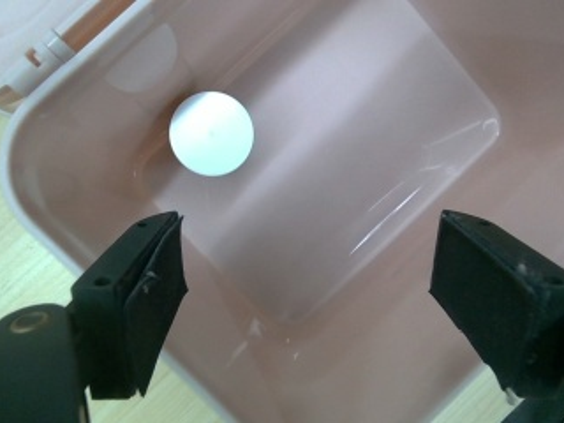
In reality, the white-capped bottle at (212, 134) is 0.040 m wide.
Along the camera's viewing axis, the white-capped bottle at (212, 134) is 0.180 m out.
